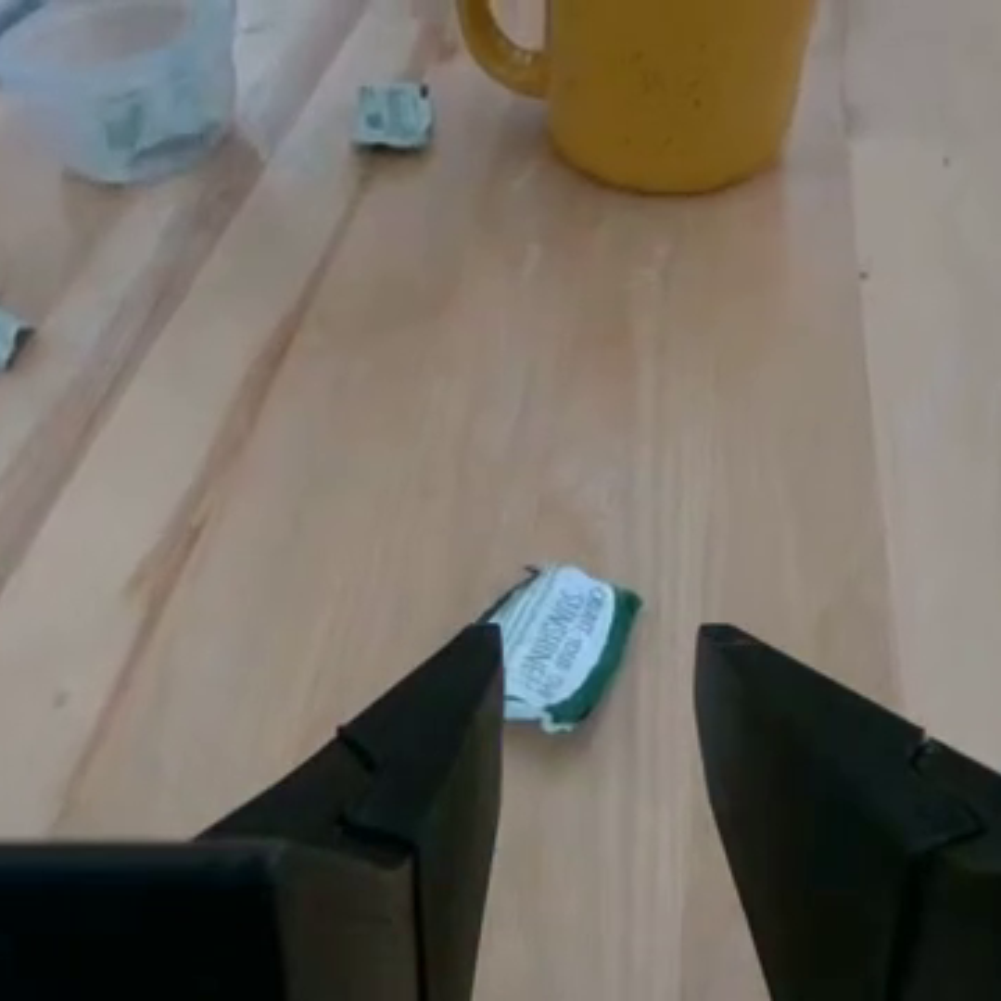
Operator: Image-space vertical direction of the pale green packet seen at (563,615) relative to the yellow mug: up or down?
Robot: Down.
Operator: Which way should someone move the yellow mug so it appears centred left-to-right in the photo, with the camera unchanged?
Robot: Left.
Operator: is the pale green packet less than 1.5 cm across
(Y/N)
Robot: N.
